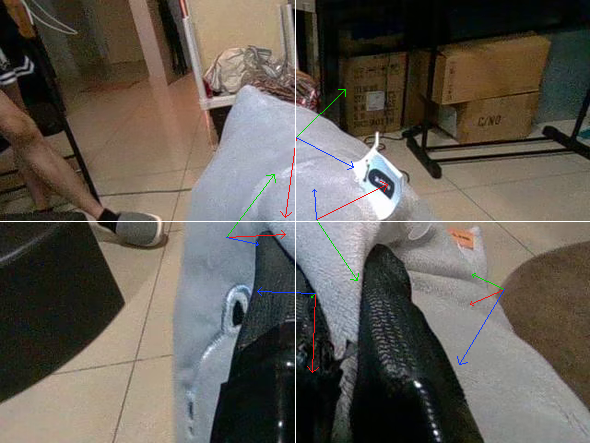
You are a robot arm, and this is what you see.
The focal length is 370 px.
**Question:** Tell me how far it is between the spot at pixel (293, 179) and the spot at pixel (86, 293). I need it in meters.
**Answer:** Approximately 1.033 metres.

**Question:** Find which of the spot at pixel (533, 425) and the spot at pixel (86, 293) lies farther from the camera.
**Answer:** The spot at pixel (86, 293) is further.

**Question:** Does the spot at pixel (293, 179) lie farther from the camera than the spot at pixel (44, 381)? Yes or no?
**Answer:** no

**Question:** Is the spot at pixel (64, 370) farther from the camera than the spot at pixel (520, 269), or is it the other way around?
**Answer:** The spot at pixel (64, 370) is deeper.

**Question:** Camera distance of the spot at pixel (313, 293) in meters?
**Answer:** Maybe 0.063 metres.

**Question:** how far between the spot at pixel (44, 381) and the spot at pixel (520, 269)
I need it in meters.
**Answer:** That's roughly 1.047 metres.

